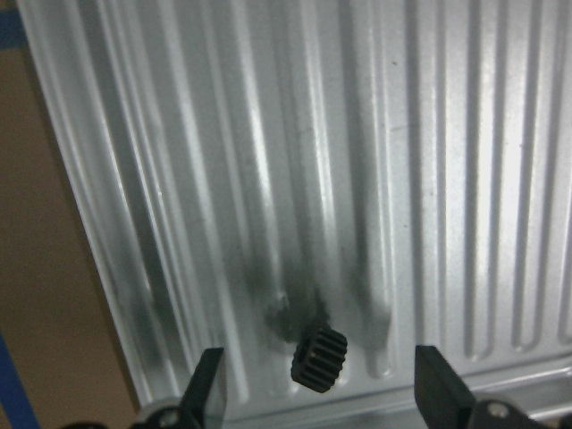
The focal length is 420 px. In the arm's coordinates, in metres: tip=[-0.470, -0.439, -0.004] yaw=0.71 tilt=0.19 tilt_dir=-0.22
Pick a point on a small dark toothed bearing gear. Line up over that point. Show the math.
Small dark toothed bearing gear: at (320, 353)
Going straight down, the gripper lands at: (318, 364)
Offset right in the image ≈ -0.001 m
Offset up in the image ≈ 0.010 m
Image right, in the arm's axes = (cos(yaw), sin(yaw)) = (cos(0.71), sin(0.71)) = (0.758, 0.652)
Image up, in the arm's axes = (-sin(yaw), cos(yaw)) = (-0.652, 0.758)
Move = offset right × image right + offset up × image up = -0.001 × (0.758, 0.652) + 0.010 × (-0.652, 0.758) = (-0.007, 0.007) m
Target = tip + move = (-0.470, -0.439) + (-0.007, 0.007) = (-0.477, -0.432) m
Length of the move = √((-0.007)² + 0.007²) = 0.010 m
Lined up before the move (within 0.02 m)? 0.010 < 0.02, so yes
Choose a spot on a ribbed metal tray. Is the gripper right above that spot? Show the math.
Ribbed metal tray: at (281, 161)
Going straight down, the gripper lands at: (318, 364)
Offset right in the image ≈ -0.012 m
Offset up in the image ≈ 0.079 m
Image right, in the arm's axes = (cos(yaw), sin(yaw)) = (cos(0.71), sin(0.71)) = (0.758, 0.652)
Image up, in the arm's axes = (-sin(yaw), cos(yaw)) = (-0.652, 0.758)
Move = offset right × image right + offset up × image up = -0.012 × (0.758, 0.652) + 0.079 × (-0.652, 0.758) = (-0.061, 0.052) m
Target = tip + move = (-0.470, -0.439) + (-0.061, 0.052) = (-0.531, -0.387) m
Length of the move = √((-0.061)² + 0.052²) = 0.080 m
Lined up (within 0.02 m)? 0.080 ≥ 0.02, so no
